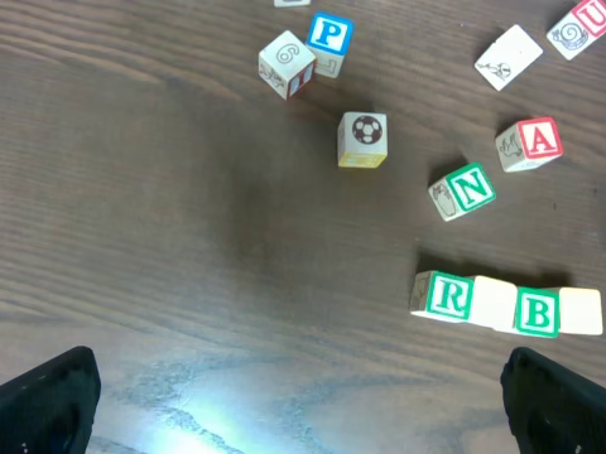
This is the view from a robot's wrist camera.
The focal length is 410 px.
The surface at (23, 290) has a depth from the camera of 0.271 metres.
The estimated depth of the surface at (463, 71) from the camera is 0.336 metres.
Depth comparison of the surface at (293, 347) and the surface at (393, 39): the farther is the surface at (393, 39).
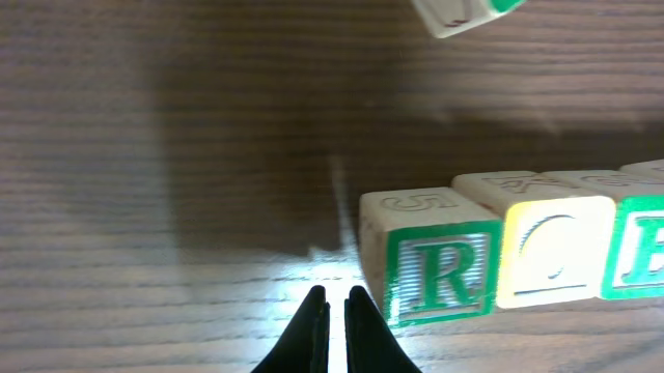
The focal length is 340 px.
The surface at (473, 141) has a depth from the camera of 0.107 metres.
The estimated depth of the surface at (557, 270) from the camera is 0.087 metres.
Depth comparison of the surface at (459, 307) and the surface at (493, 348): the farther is the surface at (493, 348).
